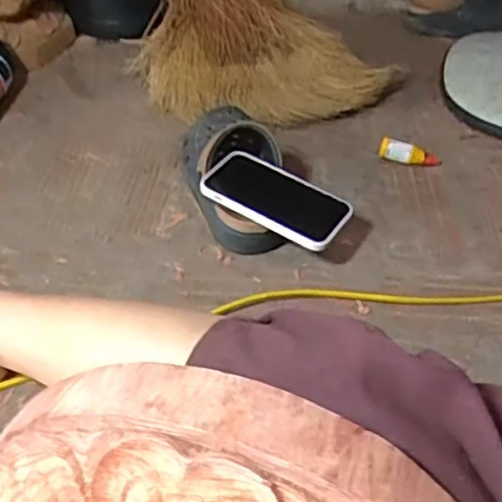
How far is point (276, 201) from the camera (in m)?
0.644
